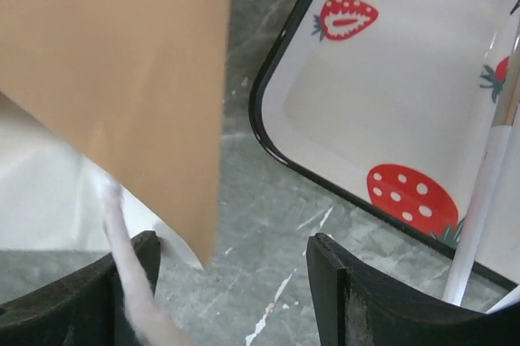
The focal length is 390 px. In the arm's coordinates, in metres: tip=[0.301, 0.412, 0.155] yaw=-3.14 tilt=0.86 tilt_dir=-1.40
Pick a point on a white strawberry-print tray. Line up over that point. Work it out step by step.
White strawberry-print tray: pixel (380, 79)
Where the gripper would land: (277, 211)
Gap right in the image ≈ 0.071 m
Gap up in the image ≈ 0.093 m
Image right, in the arm's axes = (cos(yaw), sin(yaw)) = (cos(-3.14), sin(-3.14)) = (-1.000, -0.002)
Image up, in the arm's axes = (-sin(yaw), cos(yaw)) = (0.002, -1.000)
Move = gap right × image right + gap up × image up = 0.071 × (-1.000, -0.002) + 0.093 × (0.002, -1.000) = (-0.071, -0.093) m
New position = tip + move = (0.301, 0.412) + (-0.071, -0.093) = (0.230, 0.319) m
Distance to move = √((-0.071)² + (-0.093)²) = 0.117 m
Lined up before moving (within 0.02 m)? 0.117 ≥ 0.02, so no
